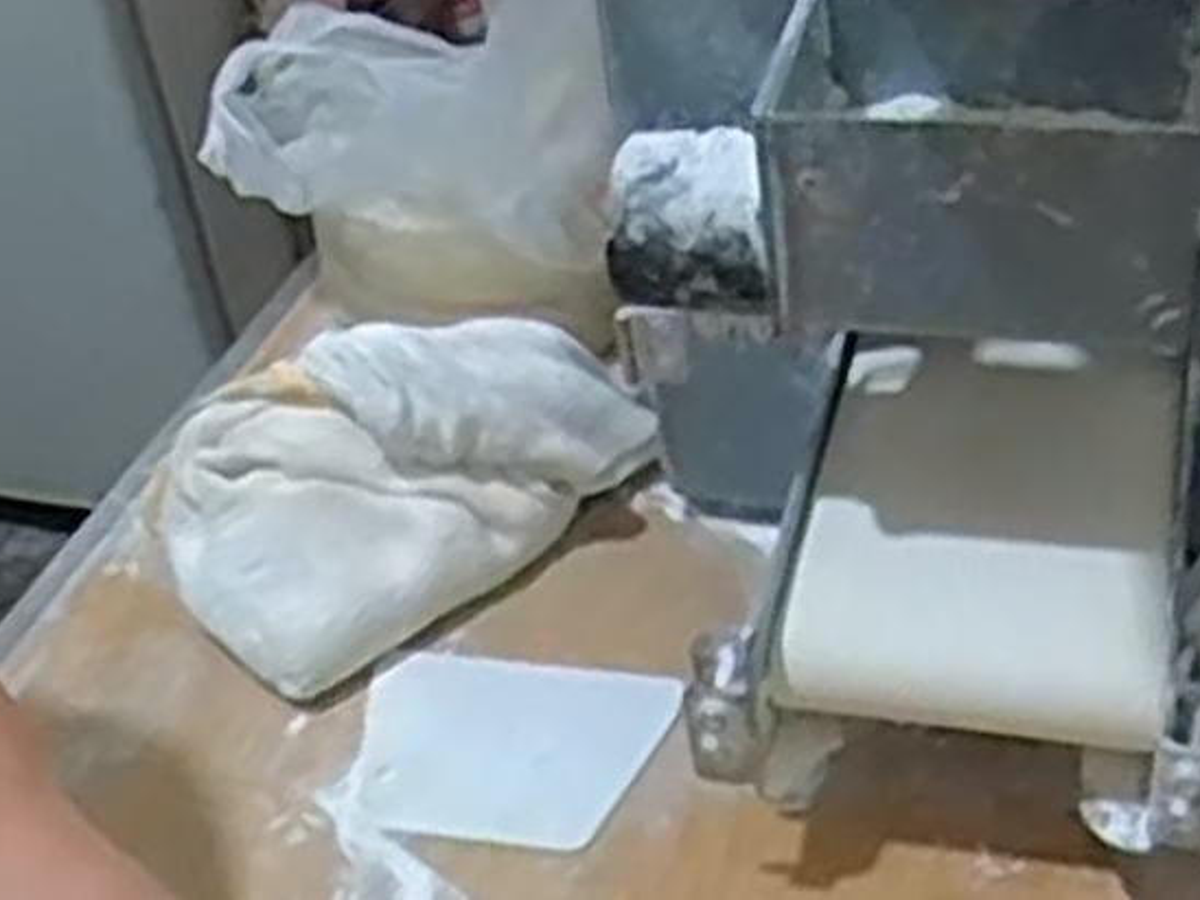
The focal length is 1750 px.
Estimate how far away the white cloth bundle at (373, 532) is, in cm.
75.8
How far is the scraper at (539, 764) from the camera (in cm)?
68.3
